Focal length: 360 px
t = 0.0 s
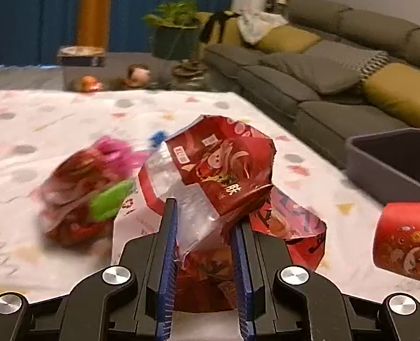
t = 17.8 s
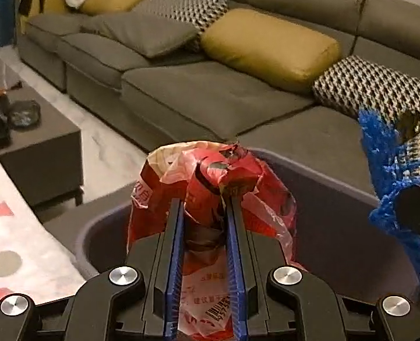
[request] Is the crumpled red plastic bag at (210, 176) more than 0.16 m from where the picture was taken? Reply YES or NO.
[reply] NO
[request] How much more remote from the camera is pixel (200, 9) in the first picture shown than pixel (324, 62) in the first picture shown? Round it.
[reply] Around 1.2 m
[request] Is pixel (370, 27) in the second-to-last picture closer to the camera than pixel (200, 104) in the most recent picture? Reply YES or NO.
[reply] NO
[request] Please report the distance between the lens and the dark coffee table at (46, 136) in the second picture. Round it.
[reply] Around 0.9 m
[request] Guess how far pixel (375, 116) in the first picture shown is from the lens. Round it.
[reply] Around 1.7 m
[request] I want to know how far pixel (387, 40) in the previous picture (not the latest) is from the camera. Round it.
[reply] Around 2.0 m
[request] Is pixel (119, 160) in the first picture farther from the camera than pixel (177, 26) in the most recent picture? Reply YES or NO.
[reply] NO
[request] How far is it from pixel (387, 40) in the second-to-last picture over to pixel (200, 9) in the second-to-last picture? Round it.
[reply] Around 1.9 m
